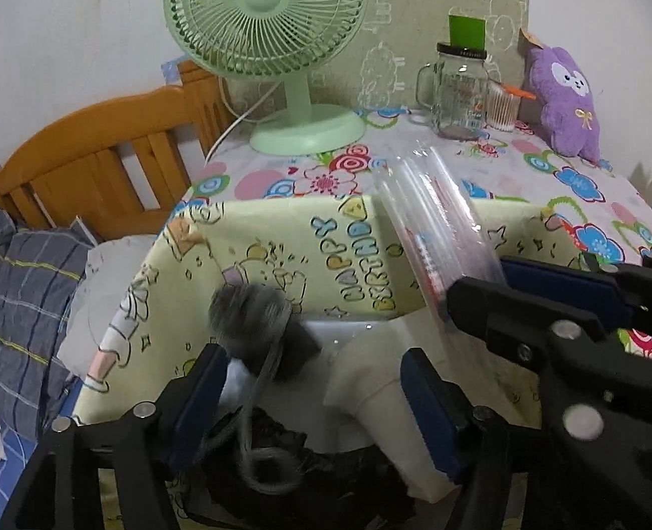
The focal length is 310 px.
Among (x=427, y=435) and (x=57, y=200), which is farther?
(x=57, y=200)

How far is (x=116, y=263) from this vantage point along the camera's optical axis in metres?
0.41

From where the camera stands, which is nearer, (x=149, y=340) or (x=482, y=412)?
(x=482, y=412)

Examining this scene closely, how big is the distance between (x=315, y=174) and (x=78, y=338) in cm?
37.3

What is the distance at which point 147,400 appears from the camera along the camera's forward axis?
104 millimetres

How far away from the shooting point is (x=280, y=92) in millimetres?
484

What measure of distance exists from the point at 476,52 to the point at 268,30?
0.27 meters

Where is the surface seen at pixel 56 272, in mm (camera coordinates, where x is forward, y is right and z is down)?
(513, -623, 14)

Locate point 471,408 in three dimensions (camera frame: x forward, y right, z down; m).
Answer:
(0.071, 0.040, 0.039)

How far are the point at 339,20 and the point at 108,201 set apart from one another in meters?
0.68

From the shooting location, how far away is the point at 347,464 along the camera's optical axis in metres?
0.10

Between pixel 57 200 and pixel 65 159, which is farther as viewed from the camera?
pixel 57 200

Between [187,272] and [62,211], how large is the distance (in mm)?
860

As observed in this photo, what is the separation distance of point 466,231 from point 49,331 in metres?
0.75

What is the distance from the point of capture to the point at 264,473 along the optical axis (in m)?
0.10

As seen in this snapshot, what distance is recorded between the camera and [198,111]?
47.1cm

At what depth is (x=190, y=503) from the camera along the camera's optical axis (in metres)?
0.11

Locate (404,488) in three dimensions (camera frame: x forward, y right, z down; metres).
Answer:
(0.095, 0.032, 0.087)

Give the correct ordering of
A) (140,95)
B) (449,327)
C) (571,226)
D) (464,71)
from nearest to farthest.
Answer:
(449,327)
(571,226)
(464,71)
(140,95)

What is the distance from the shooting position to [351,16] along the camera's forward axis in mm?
248

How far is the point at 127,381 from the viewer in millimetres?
95

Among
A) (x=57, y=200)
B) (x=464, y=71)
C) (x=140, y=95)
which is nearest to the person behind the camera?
(x=464, y=71)

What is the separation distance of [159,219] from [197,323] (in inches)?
25.15
